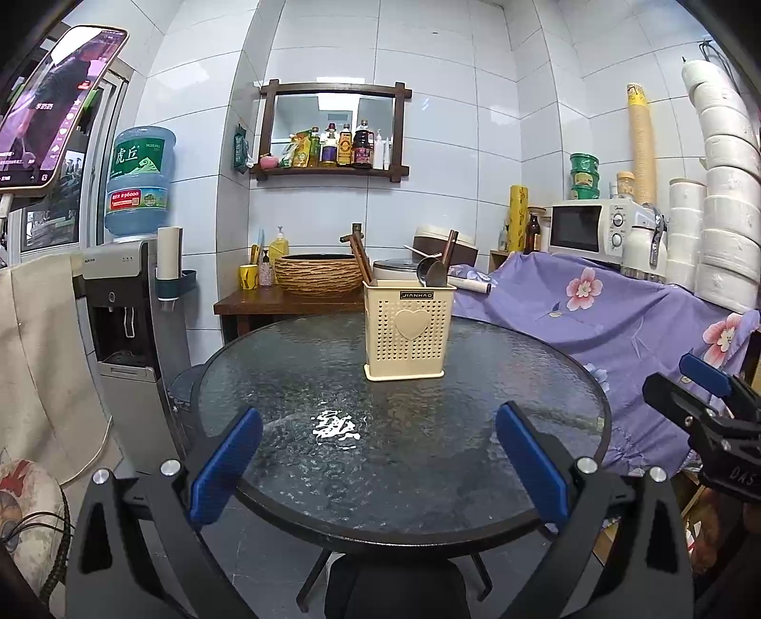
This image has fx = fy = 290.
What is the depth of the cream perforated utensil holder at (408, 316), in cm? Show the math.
Real span ≈ 13.5 cm
Edges: (365, 330), (448, 330)
Span in pixels = 448 − 365 = 83 px
Depth = focal length × real span / span in pixels = 290 × 13.5 / 83 = 47.2 cm
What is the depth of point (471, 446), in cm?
31.7
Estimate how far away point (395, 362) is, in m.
0.47
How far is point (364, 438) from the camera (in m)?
0.33
